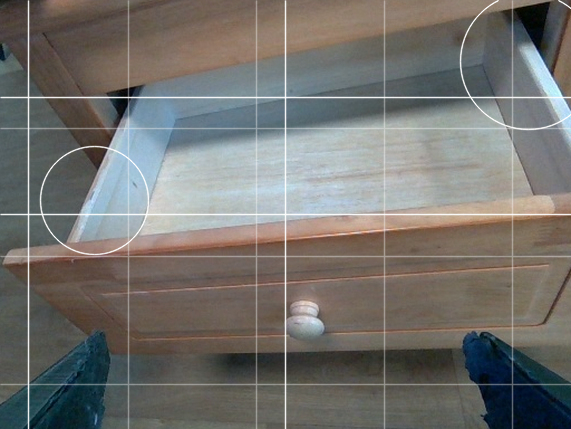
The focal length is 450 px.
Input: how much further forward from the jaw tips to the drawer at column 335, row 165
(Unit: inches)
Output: 12.0
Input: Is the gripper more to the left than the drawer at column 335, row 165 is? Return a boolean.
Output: true
